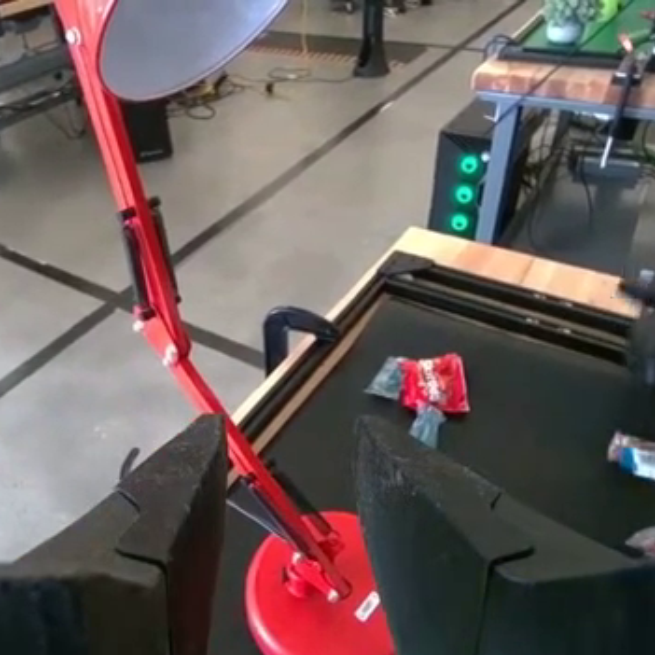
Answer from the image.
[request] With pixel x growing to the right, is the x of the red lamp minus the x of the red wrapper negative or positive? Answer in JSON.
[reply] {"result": "negative"}
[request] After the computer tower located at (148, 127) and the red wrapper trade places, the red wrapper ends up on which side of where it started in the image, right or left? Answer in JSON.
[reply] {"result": "left"}
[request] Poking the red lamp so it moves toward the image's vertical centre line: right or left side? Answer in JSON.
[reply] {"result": "left"}
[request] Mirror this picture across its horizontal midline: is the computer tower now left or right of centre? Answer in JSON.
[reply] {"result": "left"}
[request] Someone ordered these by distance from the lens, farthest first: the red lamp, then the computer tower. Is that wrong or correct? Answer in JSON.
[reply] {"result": "wrong"}
